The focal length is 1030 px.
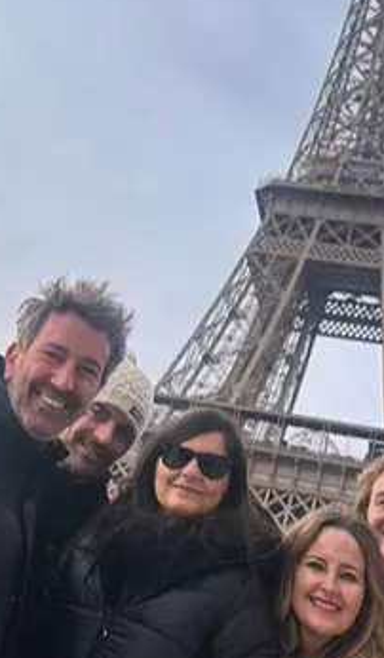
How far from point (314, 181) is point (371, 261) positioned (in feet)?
11.7

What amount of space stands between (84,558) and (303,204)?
90.9ft

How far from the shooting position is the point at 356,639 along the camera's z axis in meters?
3.10

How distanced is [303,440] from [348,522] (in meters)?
21.8

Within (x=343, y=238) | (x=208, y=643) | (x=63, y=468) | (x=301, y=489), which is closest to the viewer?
(x=208, y=643)

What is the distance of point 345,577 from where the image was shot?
3096 mm

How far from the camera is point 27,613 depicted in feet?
9.28

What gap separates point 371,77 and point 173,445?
33202 millimetres

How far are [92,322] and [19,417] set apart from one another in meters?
0.35

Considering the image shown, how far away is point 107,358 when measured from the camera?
3.09 metres

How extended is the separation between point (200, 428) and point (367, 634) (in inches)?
30.0

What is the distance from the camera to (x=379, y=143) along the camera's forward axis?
32.8 metres

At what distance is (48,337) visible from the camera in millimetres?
2970

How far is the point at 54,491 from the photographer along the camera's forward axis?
316 centimetres

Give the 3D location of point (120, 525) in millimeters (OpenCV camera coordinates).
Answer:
(-202, 552, 2997)

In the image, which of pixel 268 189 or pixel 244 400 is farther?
pixel 268 189

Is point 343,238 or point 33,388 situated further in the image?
point 343,238

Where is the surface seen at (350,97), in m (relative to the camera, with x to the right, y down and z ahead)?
(5.38, -7.81, 34.29)

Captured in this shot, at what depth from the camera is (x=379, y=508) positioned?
368cm

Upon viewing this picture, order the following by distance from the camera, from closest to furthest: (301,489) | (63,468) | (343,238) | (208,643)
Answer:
1. (208,643)
2. (63,468)
3. (301,489)
4. (343,238)

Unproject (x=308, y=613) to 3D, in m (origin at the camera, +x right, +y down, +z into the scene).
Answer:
(0.34, 0.82, 3.11)

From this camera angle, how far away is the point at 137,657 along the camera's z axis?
107 inches

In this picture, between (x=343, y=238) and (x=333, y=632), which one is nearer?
(x=333, y=632)
